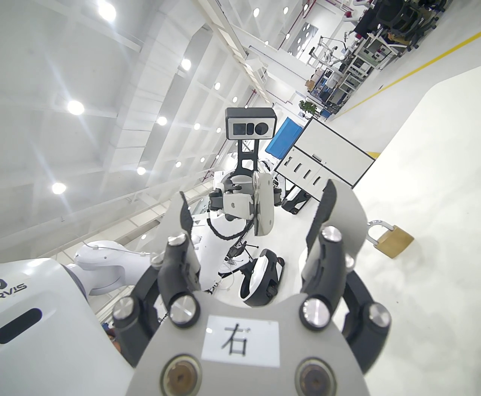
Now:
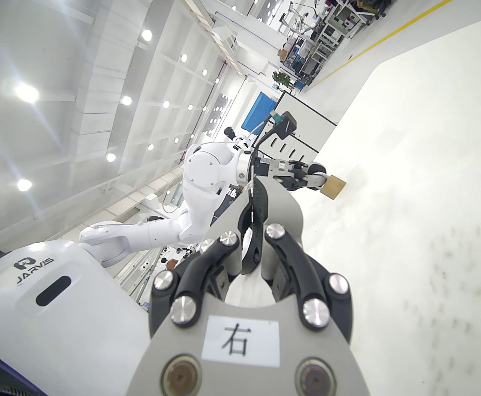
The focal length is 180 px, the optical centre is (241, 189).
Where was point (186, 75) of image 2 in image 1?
[218, 101]
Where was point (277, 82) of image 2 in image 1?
[303, 110]
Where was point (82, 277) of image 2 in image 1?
[56, 311]
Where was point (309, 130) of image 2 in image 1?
[338, 158]
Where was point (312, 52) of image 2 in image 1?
[340, 83]
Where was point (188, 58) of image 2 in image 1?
[221, 86]
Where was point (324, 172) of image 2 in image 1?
moved
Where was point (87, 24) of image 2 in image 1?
[134, 51]
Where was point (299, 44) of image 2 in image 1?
[327, 75]
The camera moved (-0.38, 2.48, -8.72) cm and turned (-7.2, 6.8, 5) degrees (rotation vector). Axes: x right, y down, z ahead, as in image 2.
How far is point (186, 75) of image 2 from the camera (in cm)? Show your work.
Same point in image 1: (218, 101)
Lens distortion: small
Without the rotation = (218, 101) rotated by (7.2, -6.8, -5) degrees = (184, 72)
Shift in y = 72 - 75 = -3 px, too small to triangulate
Estimated depth ≈ 488.1 cm
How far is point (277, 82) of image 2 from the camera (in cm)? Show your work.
Same point in image 1: (303, 110)
Lens distortion: small
Without the rotation = (303, 110) rotated by (7.2, -6.8, -5) degrees = (275, 80)
Shift in x = 275 - 277 = -2 px, too small to triangulate
Estimated depth ≈ 606.9 cm
